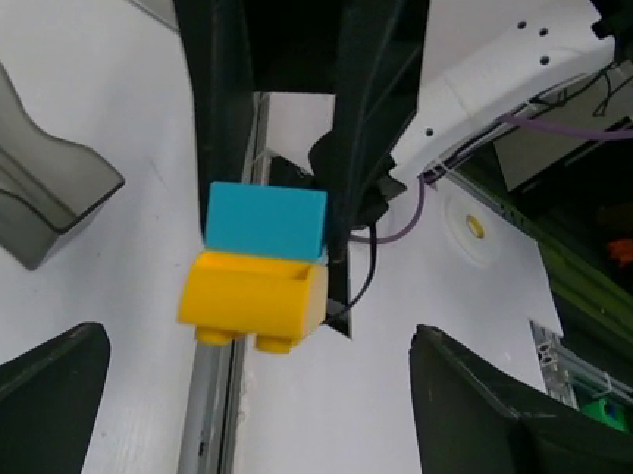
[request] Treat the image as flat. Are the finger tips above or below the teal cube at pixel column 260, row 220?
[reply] below
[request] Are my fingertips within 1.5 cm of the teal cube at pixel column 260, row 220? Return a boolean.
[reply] false
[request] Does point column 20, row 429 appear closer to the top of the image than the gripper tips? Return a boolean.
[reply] false
